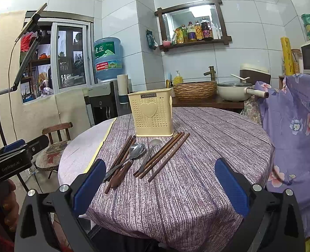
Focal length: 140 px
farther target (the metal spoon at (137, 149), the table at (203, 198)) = the metal spoon
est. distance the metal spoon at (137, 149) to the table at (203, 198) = 0.215 metres
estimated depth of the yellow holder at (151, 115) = 0.441 metres
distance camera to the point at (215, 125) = 0.490 metres
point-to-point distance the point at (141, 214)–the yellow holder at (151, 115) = 0.316 metres
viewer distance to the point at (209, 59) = 1.161 metres
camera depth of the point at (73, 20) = 0.833 metres
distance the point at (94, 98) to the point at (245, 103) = 1.220 metres
